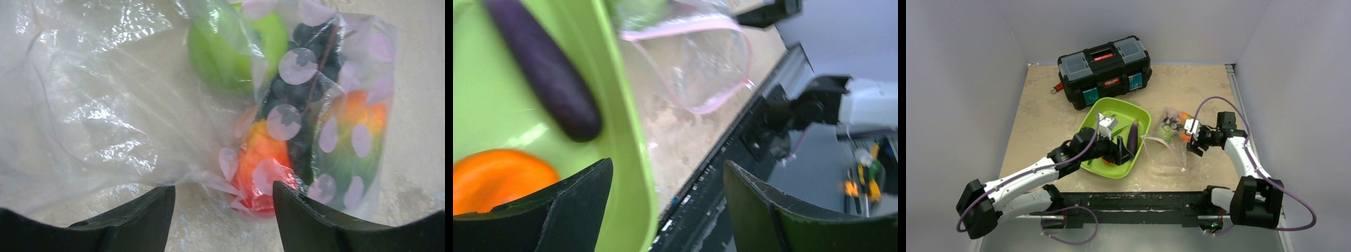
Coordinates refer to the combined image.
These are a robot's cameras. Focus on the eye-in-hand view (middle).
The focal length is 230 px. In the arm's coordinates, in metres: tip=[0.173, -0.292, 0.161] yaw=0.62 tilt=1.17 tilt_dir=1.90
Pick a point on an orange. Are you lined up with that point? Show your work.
Orange: at (500, 176)
Spot straight below the gripper: (601, 171)
Error right in the picture ~ -0.093 m
Error up in the picture ~ -0.008 m
Picture right, in the arm's axes = (cos(yaw), sin(yaw)) = (cos(0.62), sin(0.62)) = (0.814, 0.581)
Picture up, in the arm's axes = (-sin(yaw), cos(yaw)) = (-0.581, 0.814)
Move = error right * picture right + error up * picture up = -0.093 * (0.814, 0.581) + (-0.008) * (-0.581, 0.814) = (-0.071, -0.061) m
Goal = tip + move = (0.173, -0.292) + (-0.071, -0.061) = (0.102, -0.353) m
Length of the move = sqrt((-0.071)**2 + (-0.061)**2) = 0.094 m
Lined up (within 0.02 m)? 0.094 >= 0.02, so no
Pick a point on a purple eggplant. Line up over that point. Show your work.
Purple eggplant: at (545, 73)
Spot straight below the gripper: (601, 171)
Error right in the picture ~ -0.074 m
Error up in the picture ~ 0.086 m
Picture right, in the arm's axes = (cos(yaw), sin(yaw)) = (cos(0.62), sin(0.62)) = (0.814, 0.581)
Picture up, in the arm's axes = (-sin(yaw), cos(yaw)) = (-0.581, 0.814)
Move = error right * picture right + error up * picture up = -0.074 * (0.814, 0.581) + 0.086 * (-0.581, 0.814) = (-0.110, 0.027) m
Goal = tip + move = (0.173, -0.292) + (-0.110, 0.027) = (0.063, -0.265) m
Length of the move = sqrt((-0.110)**2 + 0.027**2) = 0.113 m
Lined up before moving (within 0.02 m)? 0.113 >= 0.02, so no
